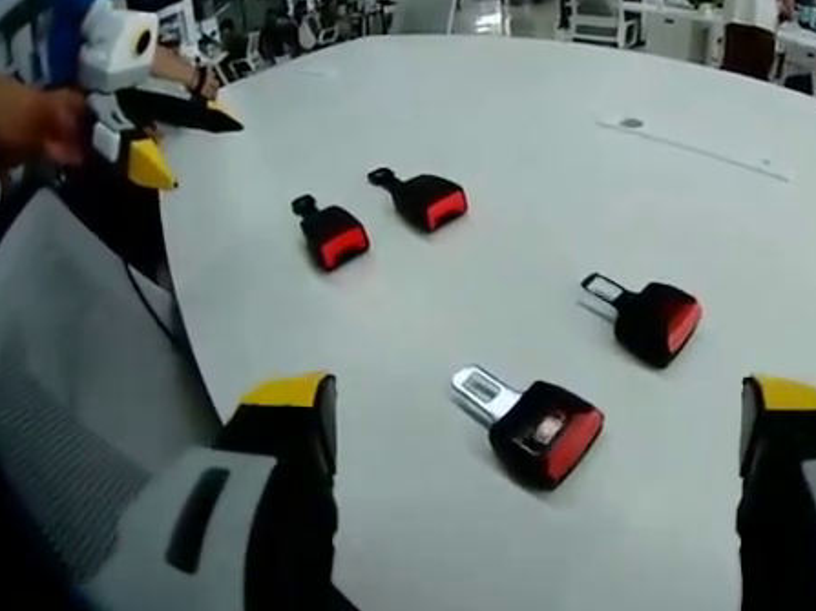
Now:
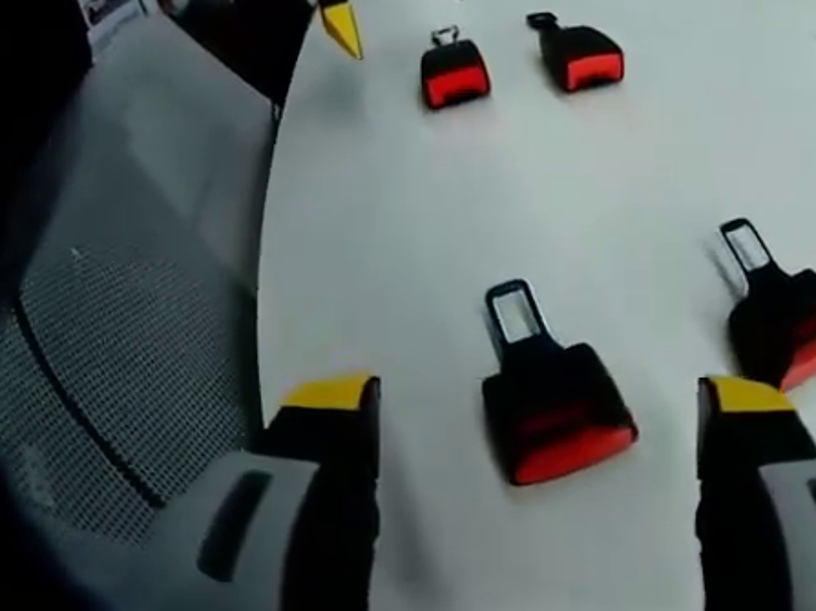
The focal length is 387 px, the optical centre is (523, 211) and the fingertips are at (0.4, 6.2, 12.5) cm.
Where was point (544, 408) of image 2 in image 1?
[536, 420]
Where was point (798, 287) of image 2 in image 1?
[649, 296]
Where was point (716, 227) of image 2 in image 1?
[578, 285]
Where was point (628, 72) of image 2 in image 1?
[469, 202]
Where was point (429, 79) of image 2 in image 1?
[321, 245]
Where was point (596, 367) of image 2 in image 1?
[556, 389]
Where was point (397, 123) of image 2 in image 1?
[302, 287]
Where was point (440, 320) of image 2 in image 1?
[421, 410]
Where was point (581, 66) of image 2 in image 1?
[437, 208]
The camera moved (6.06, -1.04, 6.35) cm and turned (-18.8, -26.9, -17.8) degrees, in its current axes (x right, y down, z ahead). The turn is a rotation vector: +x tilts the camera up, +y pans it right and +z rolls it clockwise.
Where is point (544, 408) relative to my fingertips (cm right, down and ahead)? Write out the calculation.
Match in image 1: (536, 420)
Lens distortion: too large to triangulate
Depth by eye: about 12.2 cm
Right of the camera: about 0.7 cm
Down from the camera: about 6.9 cm
Offset = (right, down, depth) - fingertips = (0.7, 6.9, 12.2) - (0.4, 6.2, 12.5) = (0.3, 0.7, -0.3) cm
Between the fingers? yes
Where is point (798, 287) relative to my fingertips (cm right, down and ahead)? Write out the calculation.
Match in image 1: (649, 296)
Lens distortion: too large to triangulate
Depth by eye: about 13.3 cm
Right of the camera: about 11.8 cm
Down from the camera: about 3.3 cm
Offset = (right, down, depth) - fingertips = (11.8, 3.3, 13.3) - (0.4, 6.2, 12.5) = (11.4, -2.9, 0.8) cm
Between the fingers? no
